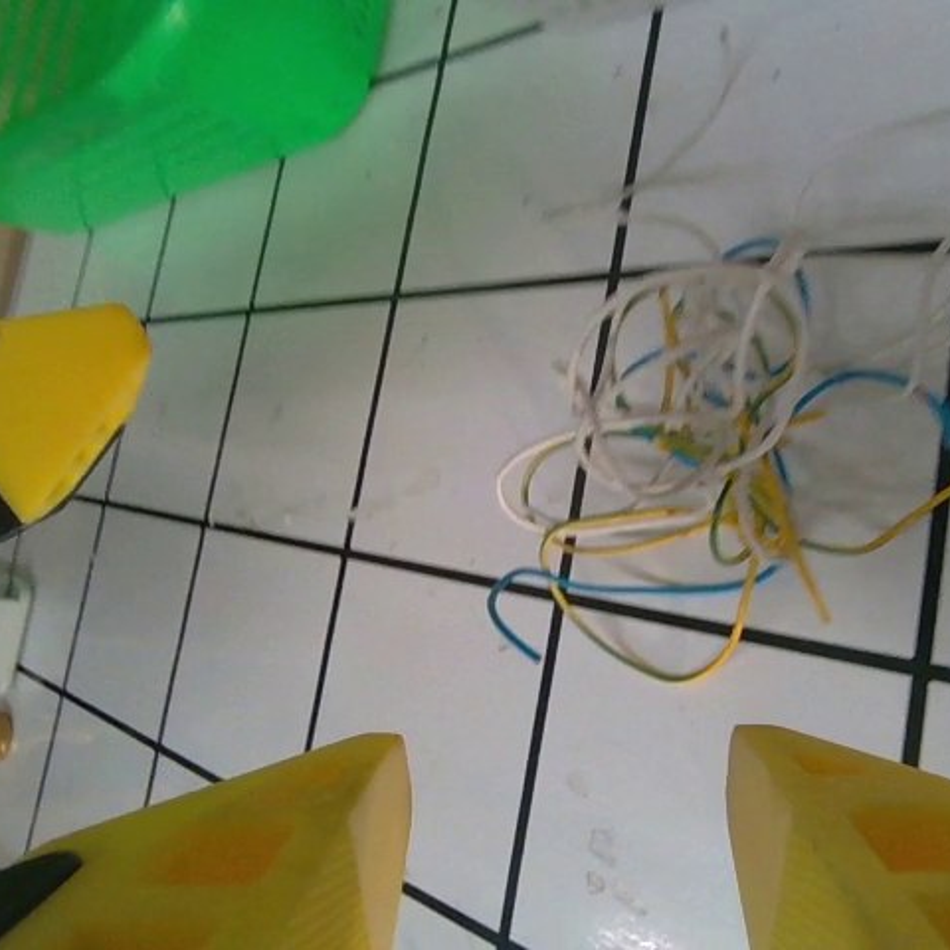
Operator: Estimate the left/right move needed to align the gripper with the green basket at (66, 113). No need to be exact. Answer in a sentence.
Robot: The left-right offset of the green basket at (66, 113) with respect to the end effector is 7 inches to the left.
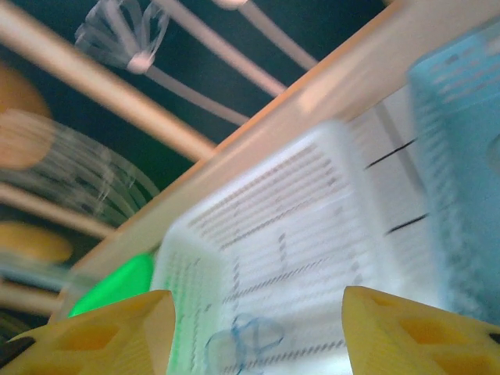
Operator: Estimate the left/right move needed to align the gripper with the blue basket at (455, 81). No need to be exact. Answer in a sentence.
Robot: The left-right offset of the blue basket at (455, 81) with respect to the end effector is 8 inches to the right.
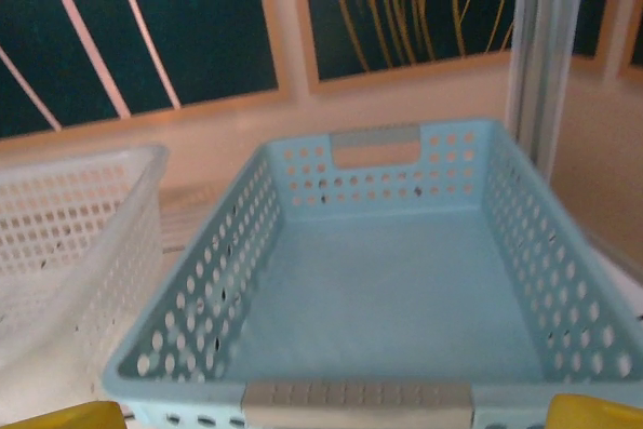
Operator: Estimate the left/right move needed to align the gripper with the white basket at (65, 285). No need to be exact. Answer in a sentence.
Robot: The left-right offset of the white basket at (65, 285) with respect to the end effector is 5 inches to the left.
